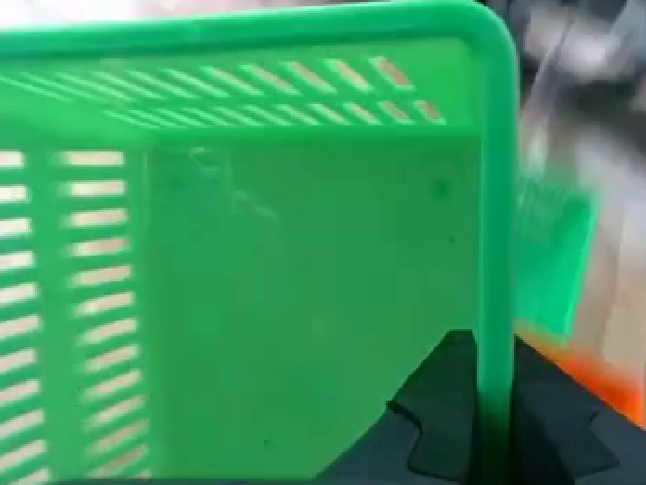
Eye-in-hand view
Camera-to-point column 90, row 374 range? 17 cm from the camera.
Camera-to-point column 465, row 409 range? 7 cm from the camera.
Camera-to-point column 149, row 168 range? 18 cm from the camera.
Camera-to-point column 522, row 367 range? 8 cm from the camera.
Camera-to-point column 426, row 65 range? 10 cm from the camera.
